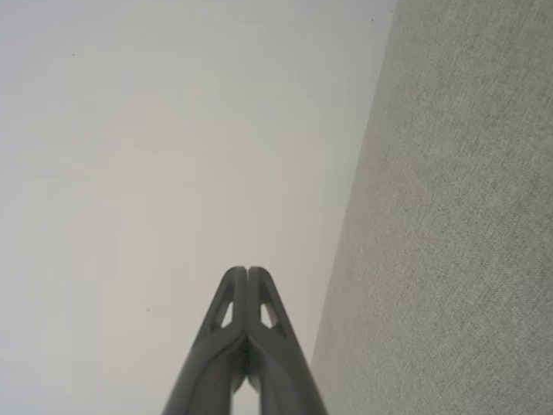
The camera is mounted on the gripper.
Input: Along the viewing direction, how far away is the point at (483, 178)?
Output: Approximately 8 inches.
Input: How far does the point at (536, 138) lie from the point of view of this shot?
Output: Approximately 7 inches.
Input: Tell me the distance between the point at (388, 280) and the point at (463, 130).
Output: Approximately 5 inches.
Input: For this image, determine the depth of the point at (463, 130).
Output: Approximately 9 inches.
